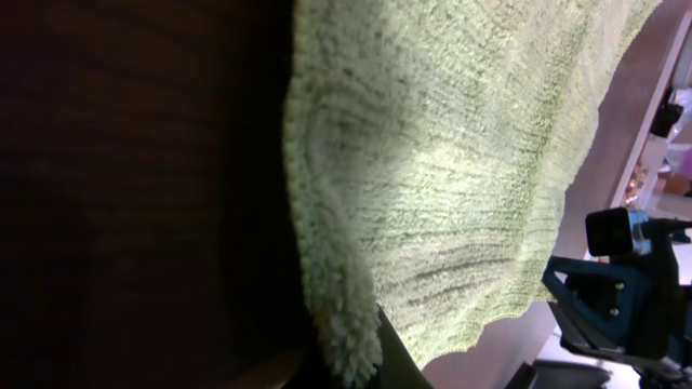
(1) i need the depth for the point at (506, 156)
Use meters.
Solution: Close to 0.146 meters.
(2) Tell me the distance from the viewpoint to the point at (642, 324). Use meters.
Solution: Somewhere near 0.247 meters.
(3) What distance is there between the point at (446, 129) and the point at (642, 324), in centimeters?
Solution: approx 25.7 centimeters
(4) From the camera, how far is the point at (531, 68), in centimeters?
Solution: It's about 13.8 centimeters away.
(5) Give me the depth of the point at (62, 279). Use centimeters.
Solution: 4.6 centimeters from the camera.
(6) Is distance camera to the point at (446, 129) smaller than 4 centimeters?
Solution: No.
